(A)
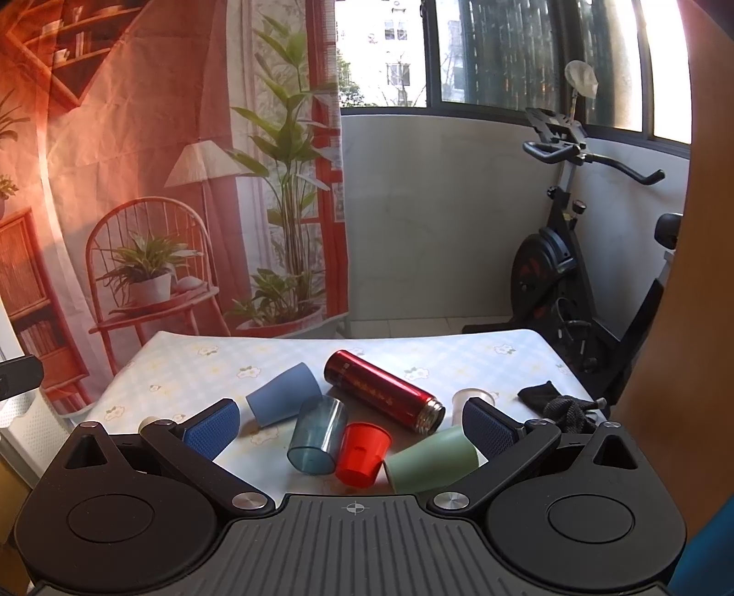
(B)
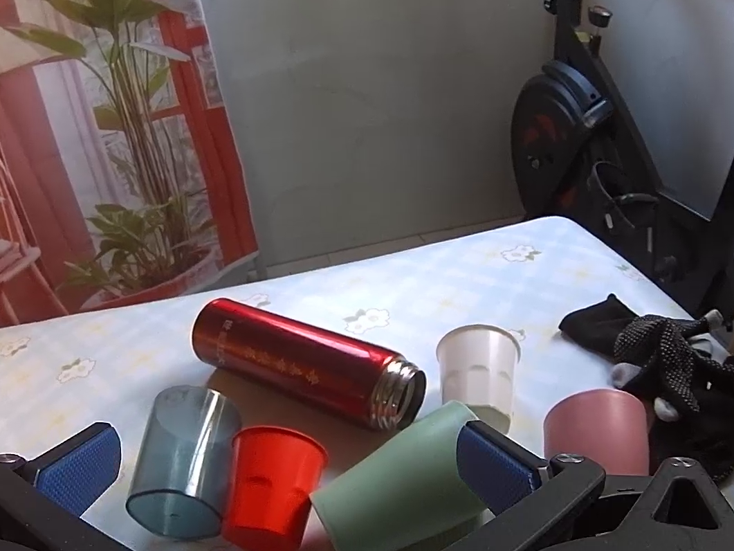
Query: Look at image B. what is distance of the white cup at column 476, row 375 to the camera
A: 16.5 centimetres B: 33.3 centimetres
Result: B: 33.3 centimetres
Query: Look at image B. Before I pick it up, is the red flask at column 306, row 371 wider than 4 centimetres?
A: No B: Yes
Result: B: Yes
